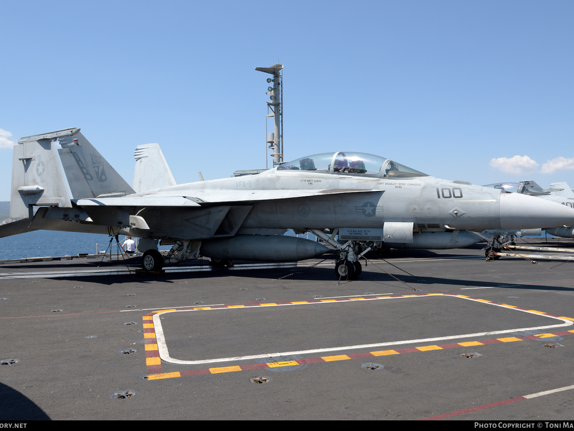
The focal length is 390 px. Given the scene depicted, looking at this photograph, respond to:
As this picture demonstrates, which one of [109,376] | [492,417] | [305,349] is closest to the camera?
[492,417]

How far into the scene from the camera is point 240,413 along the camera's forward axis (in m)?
3.22

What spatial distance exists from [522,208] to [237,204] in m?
7.61

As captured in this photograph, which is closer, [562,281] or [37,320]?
[37,320]

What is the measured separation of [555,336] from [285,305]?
14.4 feet

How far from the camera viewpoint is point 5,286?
1005cm

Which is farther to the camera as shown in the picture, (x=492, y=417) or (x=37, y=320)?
(x=37, y=320)

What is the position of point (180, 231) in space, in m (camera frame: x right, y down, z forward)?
(-3.49, 0.52, 12.82)

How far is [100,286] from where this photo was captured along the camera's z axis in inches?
401

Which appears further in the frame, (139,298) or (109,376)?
(139,298)

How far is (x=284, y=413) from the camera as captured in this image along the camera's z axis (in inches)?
127

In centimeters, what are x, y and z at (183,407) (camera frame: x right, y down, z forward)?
(-88, 163, 332)

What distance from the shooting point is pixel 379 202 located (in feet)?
33.7

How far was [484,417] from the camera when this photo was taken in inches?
125

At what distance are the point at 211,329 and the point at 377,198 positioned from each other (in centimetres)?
605

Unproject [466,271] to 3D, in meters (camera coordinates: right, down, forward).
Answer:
(6.15, 1.92, 13.51)

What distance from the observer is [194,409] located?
330 centimetres

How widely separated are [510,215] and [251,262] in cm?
1038

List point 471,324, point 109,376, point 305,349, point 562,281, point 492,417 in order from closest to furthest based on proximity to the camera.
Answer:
point 492,417
point 109,376
point 305,349
point 471,324
point 562,281

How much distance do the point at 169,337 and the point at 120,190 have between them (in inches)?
455

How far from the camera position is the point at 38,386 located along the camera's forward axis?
148 inches

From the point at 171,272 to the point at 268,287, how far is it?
5.00m

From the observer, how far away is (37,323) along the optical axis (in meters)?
6.26
